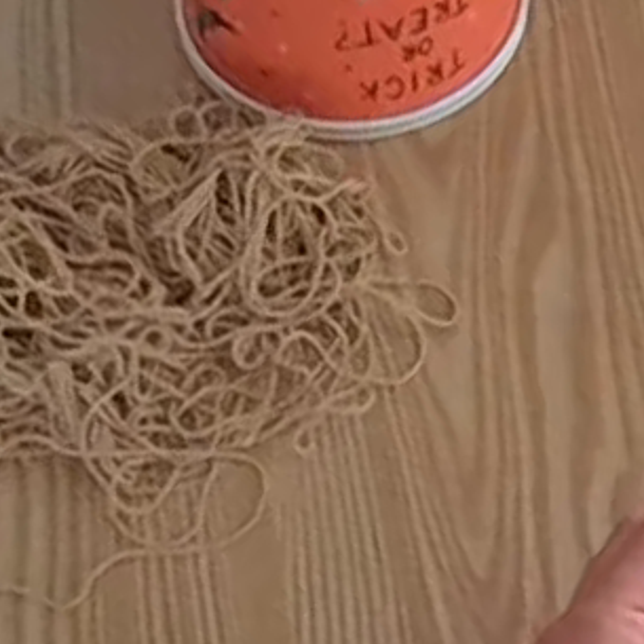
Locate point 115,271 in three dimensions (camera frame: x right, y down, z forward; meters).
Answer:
(-0.082, -0.020, 0.511)

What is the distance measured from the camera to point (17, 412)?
1.628ft

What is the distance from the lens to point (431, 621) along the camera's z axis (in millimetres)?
463

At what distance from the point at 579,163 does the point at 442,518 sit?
6.92 inches

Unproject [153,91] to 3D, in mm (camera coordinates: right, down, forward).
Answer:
(-76, -104, 580)

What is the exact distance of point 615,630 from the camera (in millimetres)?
311

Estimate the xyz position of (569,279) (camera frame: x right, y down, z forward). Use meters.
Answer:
(0.105, -0.018, 0.522)

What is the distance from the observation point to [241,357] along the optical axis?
0.511 m

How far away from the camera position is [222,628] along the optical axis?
18.49 inches

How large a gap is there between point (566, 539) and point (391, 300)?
0.402ft

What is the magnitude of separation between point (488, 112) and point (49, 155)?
0.633 ft

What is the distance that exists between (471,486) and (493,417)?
3.1cm

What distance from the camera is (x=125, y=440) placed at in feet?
1.636

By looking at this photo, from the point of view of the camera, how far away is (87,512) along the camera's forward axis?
1.615ft

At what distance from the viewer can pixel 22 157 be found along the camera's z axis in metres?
0.532

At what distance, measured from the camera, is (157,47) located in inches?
23.55

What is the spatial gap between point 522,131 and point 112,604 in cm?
26.8

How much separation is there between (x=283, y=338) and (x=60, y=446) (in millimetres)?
96
